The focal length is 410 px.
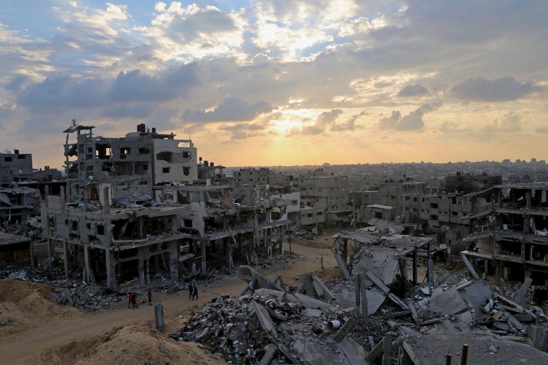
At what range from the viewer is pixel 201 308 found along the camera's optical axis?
901 inches

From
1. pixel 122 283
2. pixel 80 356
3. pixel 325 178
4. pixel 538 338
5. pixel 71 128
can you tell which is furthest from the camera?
pixel 325 178

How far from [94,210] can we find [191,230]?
789cm

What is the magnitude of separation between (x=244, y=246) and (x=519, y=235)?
21835 mm

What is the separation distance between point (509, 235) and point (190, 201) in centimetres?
2430

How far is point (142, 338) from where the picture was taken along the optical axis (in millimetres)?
13617

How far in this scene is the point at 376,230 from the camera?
161 ft

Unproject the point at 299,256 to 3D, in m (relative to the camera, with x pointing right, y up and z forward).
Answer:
(2.50, -7.37, 40.49)

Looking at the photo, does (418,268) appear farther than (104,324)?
Yes

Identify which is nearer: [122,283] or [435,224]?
[122,283]

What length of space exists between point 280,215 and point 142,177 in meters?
16.5

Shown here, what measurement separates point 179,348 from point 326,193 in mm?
48777

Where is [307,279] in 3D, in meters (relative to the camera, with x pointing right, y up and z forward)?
(1.73, -4.98, 21.04)

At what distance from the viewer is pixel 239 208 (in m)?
34.5

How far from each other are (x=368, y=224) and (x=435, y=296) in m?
33.5

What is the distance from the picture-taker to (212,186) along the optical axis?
36.0 m

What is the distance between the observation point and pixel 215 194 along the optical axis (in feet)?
121

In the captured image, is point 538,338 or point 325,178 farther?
point 325,178

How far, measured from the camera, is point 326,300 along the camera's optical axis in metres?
20.4

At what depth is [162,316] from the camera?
17.8m

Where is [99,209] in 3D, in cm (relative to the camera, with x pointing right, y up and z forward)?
(-1193, -185, 2805)

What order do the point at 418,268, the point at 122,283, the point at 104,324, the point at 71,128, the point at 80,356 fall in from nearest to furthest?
the point at 80,356, the point at 104,324, the point at 122,283, the point at 418,268, the point at 71,128

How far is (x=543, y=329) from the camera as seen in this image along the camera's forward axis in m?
12.7
